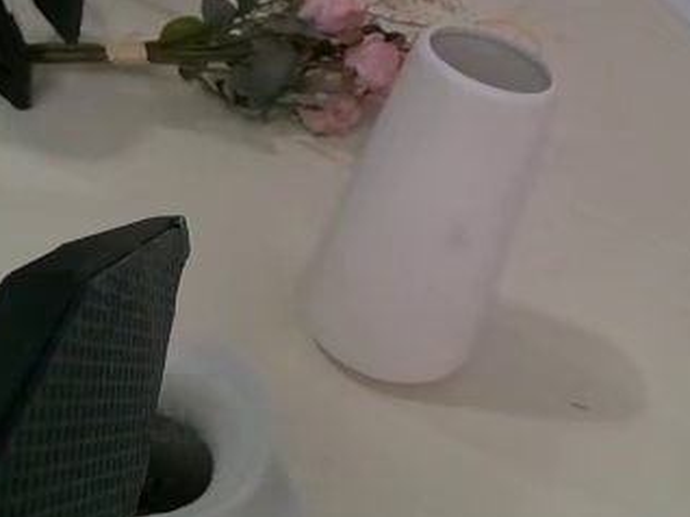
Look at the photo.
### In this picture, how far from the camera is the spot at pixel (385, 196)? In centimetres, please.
Roughly 31.8 centimetres.

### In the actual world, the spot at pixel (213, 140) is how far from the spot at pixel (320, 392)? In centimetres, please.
About 17.0 centimetres.

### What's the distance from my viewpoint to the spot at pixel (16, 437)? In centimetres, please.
Around 6.5 centimetres.

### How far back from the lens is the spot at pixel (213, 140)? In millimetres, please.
462 millimetres.

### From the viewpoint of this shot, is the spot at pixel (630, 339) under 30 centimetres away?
No.

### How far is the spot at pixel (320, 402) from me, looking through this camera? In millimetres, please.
Close to 350 millimetres.

